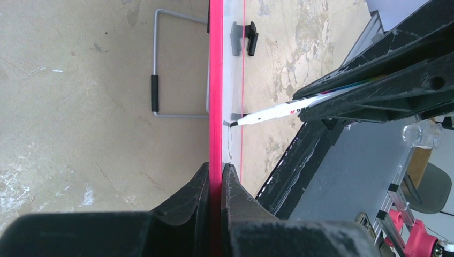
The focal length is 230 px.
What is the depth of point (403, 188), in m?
1.058
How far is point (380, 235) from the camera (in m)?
0.821
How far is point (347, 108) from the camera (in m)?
0.161
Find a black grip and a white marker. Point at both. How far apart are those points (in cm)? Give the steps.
Black grip: pixel (155, 77), depth ≈ 33.0 cm
White marker: pixel (289, 108), depth ≈ 16.8 cm
Gap across the image ≈ 16.2 cm
Depth gap = 33.0 − 16.8 = 16.2 cm
Distance = √(gap across the image² + depth gap²) = √(16.2² + 16.2²) = 22.9 cm
